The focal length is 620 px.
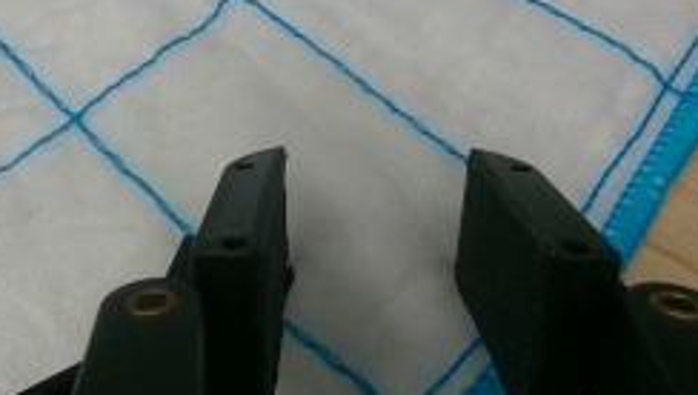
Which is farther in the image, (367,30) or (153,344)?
(367,30)

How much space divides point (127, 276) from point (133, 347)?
0.055 metres

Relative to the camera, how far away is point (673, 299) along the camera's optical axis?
0.070 meters

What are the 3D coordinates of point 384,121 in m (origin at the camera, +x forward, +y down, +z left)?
(0.130, -0.016, -0.007)

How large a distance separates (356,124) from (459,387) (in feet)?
0.182

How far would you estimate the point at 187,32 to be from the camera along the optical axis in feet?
0.460

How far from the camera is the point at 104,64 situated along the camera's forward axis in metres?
0.135

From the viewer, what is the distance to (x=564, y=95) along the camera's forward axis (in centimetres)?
13.6

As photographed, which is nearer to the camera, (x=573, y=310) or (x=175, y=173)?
(x=573, y=310)

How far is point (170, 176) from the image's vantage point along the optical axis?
0.122 m

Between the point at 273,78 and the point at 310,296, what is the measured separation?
0.165 ft

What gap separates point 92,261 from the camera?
11.2 cm

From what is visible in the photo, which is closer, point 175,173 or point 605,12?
point 175,173

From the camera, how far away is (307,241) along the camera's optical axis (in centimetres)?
11.7

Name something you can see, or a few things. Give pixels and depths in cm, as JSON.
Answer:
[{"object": "cloth", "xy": [138, 7], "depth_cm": 14.4}]

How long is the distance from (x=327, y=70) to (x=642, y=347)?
0.091m

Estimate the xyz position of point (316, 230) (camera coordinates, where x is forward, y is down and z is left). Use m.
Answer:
(0.118, 0.006, 0.006)

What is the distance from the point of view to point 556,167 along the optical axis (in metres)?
0.127
